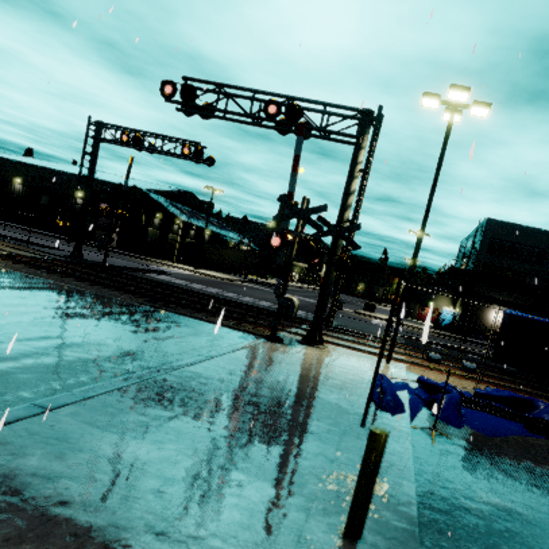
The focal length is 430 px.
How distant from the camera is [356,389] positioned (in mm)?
10811

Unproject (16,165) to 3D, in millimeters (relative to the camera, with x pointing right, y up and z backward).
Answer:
(-32281, 13208, -62239)

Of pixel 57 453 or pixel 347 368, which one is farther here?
pixel 347 368

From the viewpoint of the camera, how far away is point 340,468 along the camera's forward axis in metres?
5.83

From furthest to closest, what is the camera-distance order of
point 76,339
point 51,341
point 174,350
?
1. point 174,350
2. point 76,339
3. point 51,341

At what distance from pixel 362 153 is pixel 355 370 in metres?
8.02

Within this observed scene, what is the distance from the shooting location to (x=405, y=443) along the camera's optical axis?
7410 millimetres

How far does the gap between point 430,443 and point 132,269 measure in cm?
2975

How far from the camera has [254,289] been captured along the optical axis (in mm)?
47215

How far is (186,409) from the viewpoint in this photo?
7.06 meters

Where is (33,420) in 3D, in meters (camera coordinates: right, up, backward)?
(-3.01, -1.88, -5.69)

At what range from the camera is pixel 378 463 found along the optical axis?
4147 mm

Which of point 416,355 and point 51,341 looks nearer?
point 51,341

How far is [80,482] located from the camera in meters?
4.45

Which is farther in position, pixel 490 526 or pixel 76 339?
pixel 76 339

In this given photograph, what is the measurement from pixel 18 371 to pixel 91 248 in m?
45.8

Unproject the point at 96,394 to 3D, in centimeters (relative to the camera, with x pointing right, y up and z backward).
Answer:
(-272, -191, -692)

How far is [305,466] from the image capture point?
572 cm

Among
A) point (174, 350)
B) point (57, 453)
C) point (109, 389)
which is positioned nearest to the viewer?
point (57, 453)

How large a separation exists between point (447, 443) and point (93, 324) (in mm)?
10253

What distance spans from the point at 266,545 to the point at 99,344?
8.36 meters

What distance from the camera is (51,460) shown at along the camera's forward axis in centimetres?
478

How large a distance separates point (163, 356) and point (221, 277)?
39.8 metres
